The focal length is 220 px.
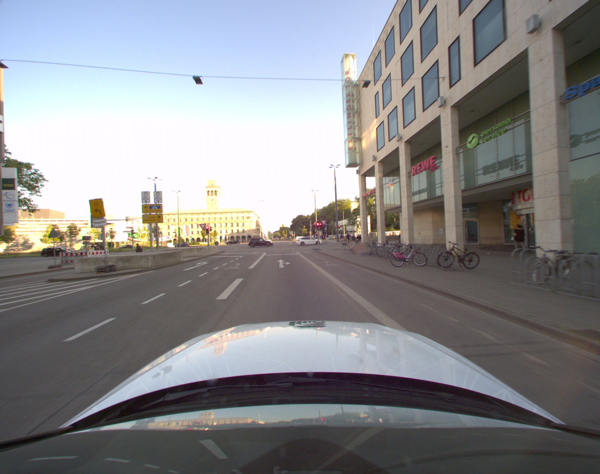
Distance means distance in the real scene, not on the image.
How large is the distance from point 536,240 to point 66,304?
53.5 ft

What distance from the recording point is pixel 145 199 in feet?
56.1

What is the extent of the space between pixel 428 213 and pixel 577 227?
15.0 meters

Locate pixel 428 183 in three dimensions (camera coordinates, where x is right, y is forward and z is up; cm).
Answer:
(1161, 2104, 483)

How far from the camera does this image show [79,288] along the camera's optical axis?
748 cm

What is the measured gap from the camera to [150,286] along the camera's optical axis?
296 inches

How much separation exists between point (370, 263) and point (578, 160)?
1069cm

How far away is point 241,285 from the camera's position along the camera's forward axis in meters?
7.27

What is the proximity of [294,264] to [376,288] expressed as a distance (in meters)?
7.03

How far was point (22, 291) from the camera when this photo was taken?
759cm

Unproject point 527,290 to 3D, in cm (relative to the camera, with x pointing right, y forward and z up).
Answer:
(548, 550, -133)

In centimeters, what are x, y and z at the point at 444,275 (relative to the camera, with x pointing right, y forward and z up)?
(498, 797, -138)

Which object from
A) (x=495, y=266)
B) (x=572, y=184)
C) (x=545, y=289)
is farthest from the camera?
(x=572, y=184)

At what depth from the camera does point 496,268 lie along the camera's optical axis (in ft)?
29.4

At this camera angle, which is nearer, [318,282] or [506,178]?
[318,282]

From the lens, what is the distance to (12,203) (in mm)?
20811

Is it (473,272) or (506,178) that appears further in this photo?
(506,178)

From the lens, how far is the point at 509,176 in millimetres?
13732

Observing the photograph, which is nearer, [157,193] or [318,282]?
[318,282]

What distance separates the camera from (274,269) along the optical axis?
1100cm

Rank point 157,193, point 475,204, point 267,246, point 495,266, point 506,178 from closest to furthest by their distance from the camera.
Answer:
point 495,266
point 506,178
point 157,193
point 475,204
point 267,246

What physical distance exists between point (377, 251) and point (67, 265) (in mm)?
26007

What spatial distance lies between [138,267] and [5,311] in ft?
22.9
